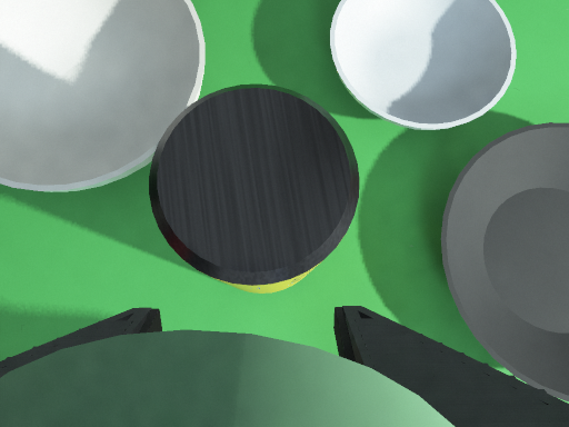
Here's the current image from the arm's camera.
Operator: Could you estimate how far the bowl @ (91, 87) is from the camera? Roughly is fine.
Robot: The camera is 256 millimeters from the bowl @ (91, 87).
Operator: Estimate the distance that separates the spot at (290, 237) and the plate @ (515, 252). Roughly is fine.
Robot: Around 177 millimeters, point to point.
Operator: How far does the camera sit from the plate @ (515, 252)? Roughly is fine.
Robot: Roughly 239 millimeters.
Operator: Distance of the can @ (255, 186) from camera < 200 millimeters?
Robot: Yes.
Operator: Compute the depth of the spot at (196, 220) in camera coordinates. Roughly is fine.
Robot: It's roughly 130 millimeters from the lens.
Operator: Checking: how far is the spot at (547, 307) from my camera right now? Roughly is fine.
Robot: It's about 232 millimeters away.
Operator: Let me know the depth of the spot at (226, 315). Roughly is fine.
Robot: 230 millimeters.
